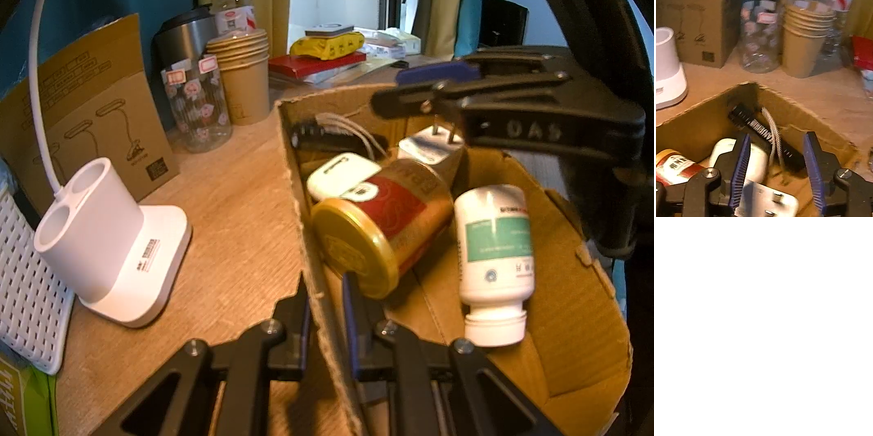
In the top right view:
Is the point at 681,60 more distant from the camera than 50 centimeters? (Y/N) N
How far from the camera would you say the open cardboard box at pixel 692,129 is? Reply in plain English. I'd estimate 16.4 centimeters.
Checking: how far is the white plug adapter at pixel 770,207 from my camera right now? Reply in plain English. About 11.4 centimeters from the camera.
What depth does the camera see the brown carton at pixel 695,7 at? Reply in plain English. It's 23.5 centimeters away.
